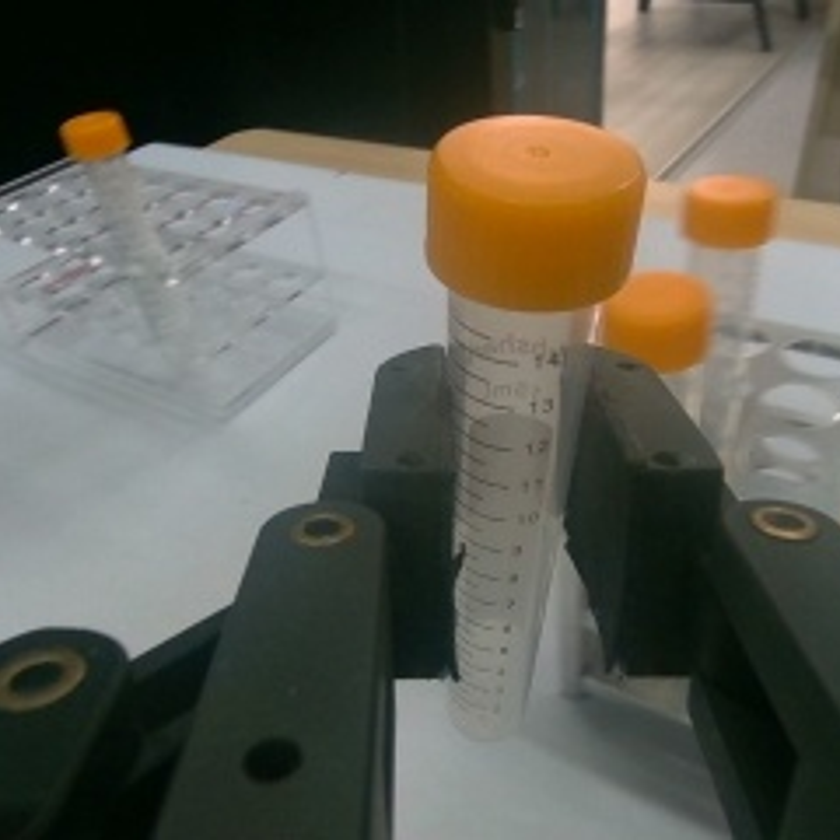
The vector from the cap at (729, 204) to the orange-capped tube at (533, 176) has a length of thirteen centimetres.
